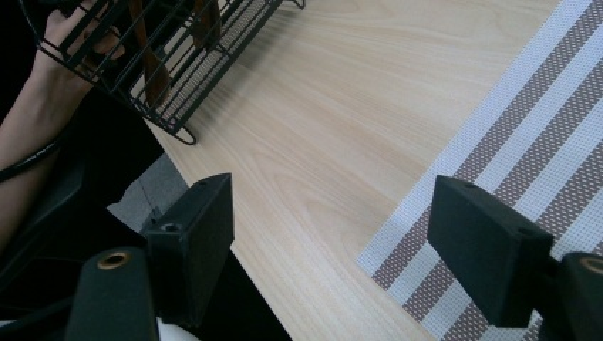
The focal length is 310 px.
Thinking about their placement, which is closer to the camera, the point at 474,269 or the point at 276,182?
the point at 474,269

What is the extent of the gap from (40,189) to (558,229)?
20.30 inches

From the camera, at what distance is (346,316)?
6.99 inches

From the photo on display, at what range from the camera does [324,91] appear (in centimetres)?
26.5

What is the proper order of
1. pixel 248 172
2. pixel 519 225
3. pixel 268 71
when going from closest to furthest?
pixel 519 225, pixel 248 172, pixel 268 71

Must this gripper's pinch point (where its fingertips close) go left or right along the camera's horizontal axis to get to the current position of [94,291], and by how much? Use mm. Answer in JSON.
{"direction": "left", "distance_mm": 46}

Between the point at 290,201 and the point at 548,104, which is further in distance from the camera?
the point at 290,201

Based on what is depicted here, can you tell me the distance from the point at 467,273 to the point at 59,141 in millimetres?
476

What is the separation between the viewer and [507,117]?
177mm

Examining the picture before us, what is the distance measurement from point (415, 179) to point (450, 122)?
0.04 m

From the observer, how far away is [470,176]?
174mm

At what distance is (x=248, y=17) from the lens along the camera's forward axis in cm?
39.1

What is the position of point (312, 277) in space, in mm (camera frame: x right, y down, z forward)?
(7, 69, 199)

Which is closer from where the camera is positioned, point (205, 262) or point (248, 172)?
point (205, 262)

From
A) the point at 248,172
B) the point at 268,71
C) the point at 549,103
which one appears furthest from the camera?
the point at 268,71

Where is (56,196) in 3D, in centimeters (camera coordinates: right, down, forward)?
(-30.1, 3.3, 37.8)

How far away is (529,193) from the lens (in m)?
0.15

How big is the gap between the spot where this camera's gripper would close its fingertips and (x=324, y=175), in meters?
0.12

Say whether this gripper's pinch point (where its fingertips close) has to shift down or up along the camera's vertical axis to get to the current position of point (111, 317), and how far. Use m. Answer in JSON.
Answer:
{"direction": "down", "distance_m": 0.017}

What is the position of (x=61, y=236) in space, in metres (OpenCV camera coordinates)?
(-0.326, 0.091, 0.418)

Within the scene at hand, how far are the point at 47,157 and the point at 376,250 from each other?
421mm

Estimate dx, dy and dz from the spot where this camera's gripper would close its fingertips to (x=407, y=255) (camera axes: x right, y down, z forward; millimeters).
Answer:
(51, 41, 62)

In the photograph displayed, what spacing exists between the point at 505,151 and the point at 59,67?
1.530ft

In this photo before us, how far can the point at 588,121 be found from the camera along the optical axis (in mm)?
155

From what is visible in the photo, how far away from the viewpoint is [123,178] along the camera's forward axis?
1.28 metres

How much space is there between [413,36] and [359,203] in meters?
0.14

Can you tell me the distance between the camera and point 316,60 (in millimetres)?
289
